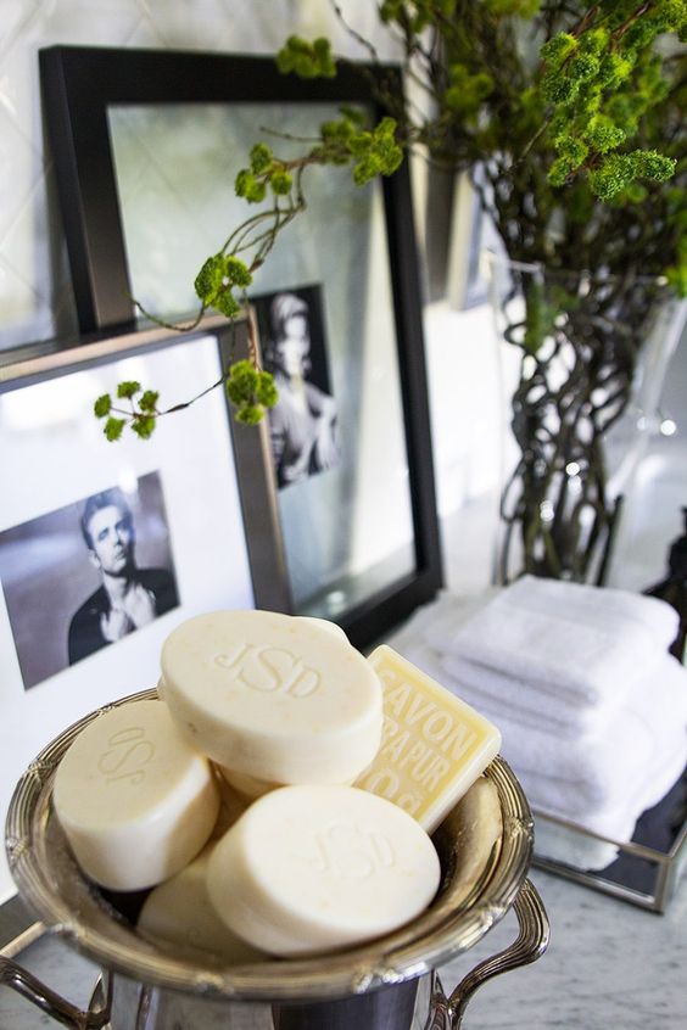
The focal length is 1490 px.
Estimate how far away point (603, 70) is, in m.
0.705
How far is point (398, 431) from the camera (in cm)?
110.7
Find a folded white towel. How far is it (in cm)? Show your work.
Location: (565, 637)
Opposite edges: (426, 634), (670, 642)
Size in pixels = √((670 - 426)² + (642 - 634)²) = 244 px
True size ≈ 14.8 cm
Distance = focal length · true size / size in pixels = 1490 · 14.8 / 244 = 90.4 cm
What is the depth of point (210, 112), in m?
0.915
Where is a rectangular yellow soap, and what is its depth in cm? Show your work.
Location: (425, 742)
Opposite edges: (384, 644), (442, 817)
Size in pixels = √((442 - 384)² + (817 - 644)²) = 182 px
True size ≈ 8.4 cm
Distance = focal length · true size / size in pixels = 1490 · 8.4 / 182 = 68.8 cm
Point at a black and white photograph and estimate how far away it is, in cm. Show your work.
Location: (300, 384)
Opposite edges: (290, 291), (307, 476)
Size in pixels = √((307 - 290)² + (476 - 291)²) = 186 px
True size ≈ 12.7 cm
Distance = focal length · true size / size in pixels = 1490 · 12.7 / 186 = 101.7 cm
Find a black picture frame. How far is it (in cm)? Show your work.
Location: (107, 241)
Opposite edges: (78, 46), (439, 587)
Size in pixels = √((439 - 78)² + (587 - 46)²) = 650 px
True size ≈ 38.1 cm
Distance = focal length · true size / size in pixels = 1490 · 38.1 / 650 = 87.3 cm
